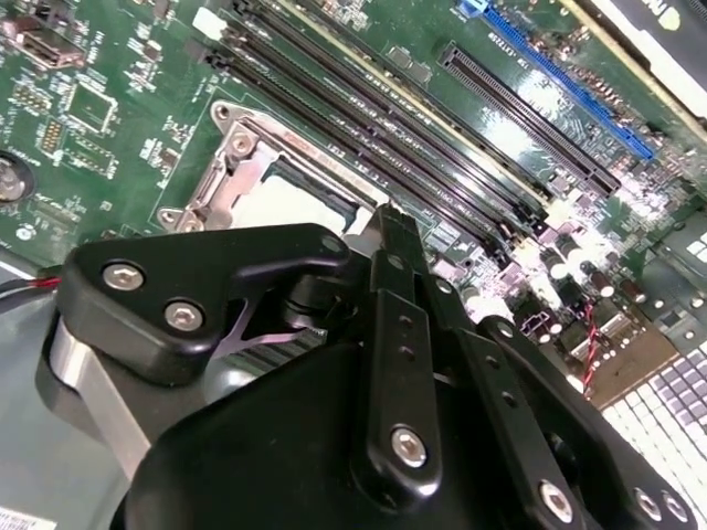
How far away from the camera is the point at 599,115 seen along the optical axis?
0.17m

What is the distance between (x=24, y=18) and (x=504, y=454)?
19.9 cm

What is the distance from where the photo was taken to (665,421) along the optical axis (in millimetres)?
178

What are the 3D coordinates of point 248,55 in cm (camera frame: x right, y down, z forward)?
(-3.8, -7.6, 15.9)

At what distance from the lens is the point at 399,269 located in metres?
0.12

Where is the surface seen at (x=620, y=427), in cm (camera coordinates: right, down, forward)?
(11.9, 7.3, 19.2)

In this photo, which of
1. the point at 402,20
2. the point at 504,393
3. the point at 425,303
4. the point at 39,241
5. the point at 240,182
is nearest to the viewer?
the point at 504,393

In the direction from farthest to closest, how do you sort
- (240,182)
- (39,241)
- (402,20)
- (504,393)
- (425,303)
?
(39,241)
(240,182)
(402,20)
(425,303)
(504,393)

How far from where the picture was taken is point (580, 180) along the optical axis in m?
0.18

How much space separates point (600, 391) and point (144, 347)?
0.21m

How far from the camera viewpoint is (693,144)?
4.52 inches

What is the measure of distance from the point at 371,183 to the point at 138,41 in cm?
10.4

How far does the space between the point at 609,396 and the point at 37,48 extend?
27.3 cm

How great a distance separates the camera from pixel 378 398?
70mm

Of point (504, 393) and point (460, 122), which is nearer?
point (504, 393)

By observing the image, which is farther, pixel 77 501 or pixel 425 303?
pixel 77 501

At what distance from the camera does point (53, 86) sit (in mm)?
170

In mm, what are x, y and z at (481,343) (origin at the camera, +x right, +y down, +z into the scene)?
(29, 18, 99)

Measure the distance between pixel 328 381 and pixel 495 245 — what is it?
0.441 ft

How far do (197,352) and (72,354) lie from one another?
22mm

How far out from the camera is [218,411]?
0.211 feet

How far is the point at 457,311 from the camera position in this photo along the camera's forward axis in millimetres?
118

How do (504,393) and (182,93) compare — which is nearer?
(504,393)
